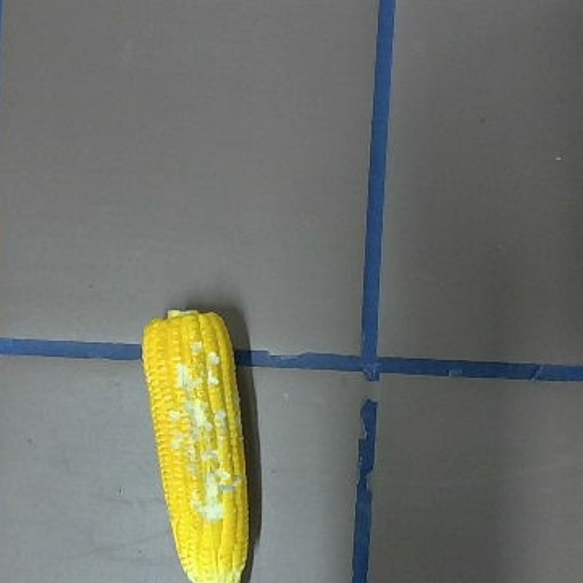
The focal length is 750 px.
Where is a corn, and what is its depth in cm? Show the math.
Location: (188, 354)
Opposite edges: (161, 471), (244, 460)
Size in pixels = √((244 − 161)² + (471 − 460)²) = 84 px
Real size ≈ 4.7 cm
Distance from the camera = focal length × real size ÷ size in pixels = 750 × 4.7 ÷ 84 = 42.0 cm
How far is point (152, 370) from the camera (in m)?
0.423
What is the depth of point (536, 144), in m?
0.456
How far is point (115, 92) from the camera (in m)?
0.457
